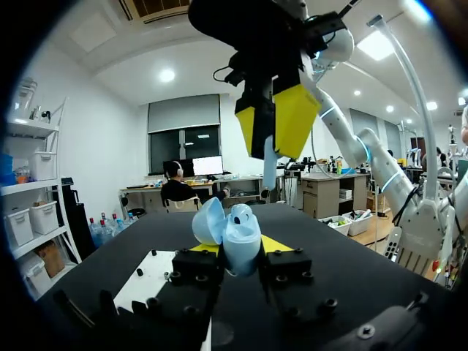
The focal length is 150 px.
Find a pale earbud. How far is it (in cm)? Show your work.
Location: (269, 164)
Edge pixels: (270, 190), (271, 135)
Size in pixels = √((271 - 270)² + (190 - 135)²) = 55 px
Actual size ≈ 3.1 cm
Distance from the camera = focal length × actual size / size in pixels = 150 × 3.1 / 55 = 8.5 cm
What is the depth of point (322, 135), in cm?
296.9
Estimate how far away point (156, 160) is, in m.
2.93
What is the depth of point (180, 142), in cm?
296.8
